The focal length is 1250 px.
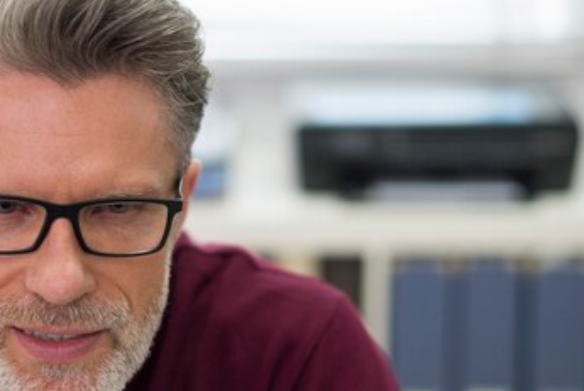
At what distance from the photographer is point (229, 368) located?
1380mm

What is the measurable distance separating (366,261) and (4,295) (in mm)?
1281

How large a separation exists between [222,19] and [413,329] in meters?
0.90

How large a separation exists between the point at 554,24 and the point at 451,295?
82 centimetres

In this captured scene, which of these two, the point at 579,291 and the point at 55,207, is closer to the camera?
the point at 55,207

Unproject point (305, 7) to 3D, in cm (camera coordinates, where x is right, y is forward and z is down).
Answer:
(3, 287, -43)

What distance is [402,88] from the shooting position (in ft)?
8.80

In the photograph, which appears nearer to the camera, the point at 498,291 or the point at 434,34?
the point at 498,291

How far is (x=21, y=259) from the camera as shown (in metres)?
1.14

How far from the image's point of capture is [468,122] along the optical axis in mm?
2358

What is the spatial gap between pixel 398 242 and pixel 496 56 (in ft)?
2.19

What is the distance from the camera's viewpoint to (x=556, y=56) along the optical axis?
281cm

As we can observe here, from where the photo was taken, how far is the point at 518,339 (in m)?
2.41

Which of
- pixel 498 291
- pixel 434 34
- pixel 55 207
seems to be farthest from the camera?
pixel 434 34

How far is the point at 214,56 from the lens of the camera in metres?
2.82

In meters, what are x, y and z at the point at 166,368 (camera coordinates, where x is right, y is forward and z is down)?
(-0.14, 1.36, 0.19)

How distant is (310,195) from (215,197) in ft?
0.64

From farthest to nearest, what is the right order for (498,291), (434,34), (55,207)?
(434,34), (498,291), (55,207)

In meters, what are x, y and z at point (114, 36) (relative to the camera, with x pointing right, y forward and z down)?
(-0.17, 1.17, -0.15)

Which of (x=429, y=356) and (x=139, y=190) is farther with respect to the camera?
(x=429, y=356)

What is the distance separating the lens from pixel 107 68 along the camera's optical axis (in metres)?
1.17

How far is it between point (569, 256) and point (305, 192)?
55 cm

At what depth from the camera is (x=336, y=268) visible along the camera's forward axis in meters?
2.45
